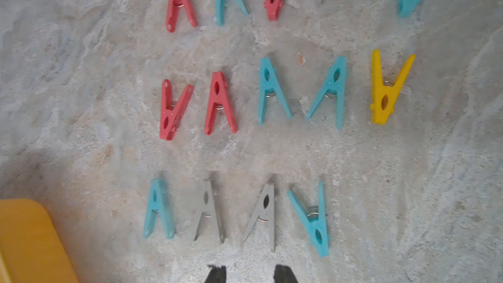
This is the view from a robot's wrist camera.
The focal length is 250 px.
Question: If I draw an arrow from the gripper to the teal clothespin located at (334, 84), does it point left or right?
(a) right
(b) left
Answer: a

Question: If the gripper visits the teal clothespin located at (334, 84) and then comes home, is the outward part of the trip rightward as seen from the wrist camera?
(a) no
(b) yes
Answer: b

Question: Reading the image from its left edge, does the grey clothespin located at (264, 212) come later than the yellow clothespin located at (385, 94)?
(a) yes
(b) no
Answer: b

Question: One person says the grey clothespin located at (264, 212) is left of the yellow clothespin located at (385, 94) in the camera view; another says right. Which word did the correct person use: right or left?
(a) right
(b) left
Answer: b

